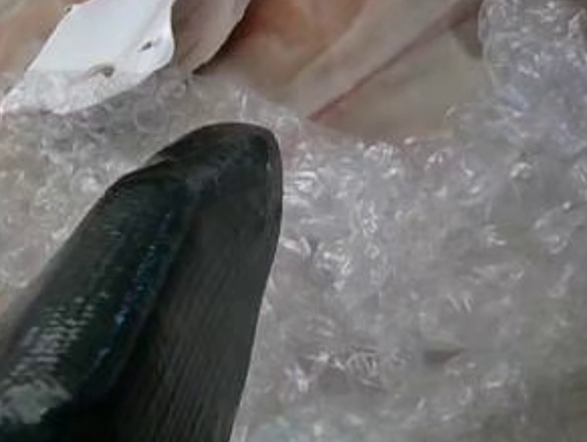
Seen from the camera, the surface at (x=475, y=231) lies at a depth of 143 mm.
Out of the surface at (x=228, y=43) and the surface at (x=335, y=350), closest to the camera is the surface at (x=335, y=350).
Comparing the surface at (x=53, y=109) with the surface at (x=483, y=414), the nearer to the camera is the surface at (x=483, y=414).
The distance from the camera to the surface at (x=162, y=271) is 66 mm.
